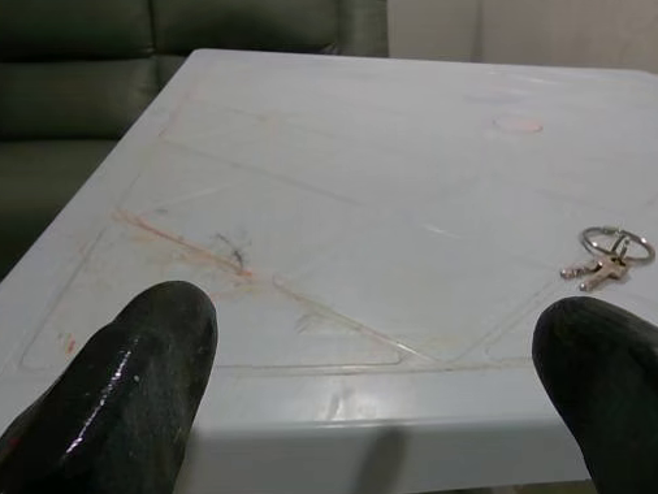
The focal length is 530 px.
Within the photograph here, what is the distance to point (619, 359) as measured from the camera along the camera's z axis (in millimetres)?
76

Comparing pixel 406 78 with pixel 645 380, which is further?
pixel 406 78

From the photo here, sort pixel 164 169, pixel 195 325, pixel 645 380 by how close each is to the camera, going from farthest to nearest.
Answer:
pixel 164 169, pixel 195 325, pixel 645 380

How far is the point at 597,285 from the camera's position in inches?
10.98

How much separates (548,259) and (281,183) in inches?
7.52

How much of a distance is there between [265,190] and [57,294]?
0.530 feet

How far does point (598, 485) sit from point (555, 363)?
2.1 cm

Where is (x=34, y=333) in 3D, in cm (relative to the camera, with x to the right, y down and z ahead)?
(-12.9, 3.8, 22.9)

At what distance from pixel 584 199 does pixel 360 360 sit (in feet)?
0.819

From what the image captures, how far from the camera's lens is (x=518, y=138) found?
19.97 inches

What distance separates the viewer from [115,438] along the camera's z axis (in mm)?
62

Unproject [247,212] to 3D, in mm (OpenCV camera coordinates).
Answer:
(-53, -22, 344)

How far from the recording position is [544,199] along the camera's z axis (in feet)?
1.240

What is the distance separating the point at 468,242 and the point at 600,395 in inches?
9.54

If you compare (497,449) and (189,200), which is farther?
(189,200)

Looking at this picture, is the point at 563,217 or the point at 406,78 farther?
the point at 406,78

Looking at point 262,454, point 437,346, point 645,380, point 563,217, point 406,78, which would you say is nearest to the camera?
point 645,380

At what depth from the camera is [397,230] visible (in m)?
0.327

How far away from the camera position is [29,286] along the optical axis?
0.852ft

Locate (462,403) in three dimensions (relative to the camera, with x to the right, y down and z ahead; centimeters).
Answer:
(5.3, 6.3, 20.4)

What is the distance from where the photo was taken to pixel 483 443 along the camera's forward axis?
0.658ft

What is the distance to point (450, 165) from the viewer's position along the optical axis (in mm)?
431

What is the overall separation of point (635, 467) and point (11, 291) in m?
0.270
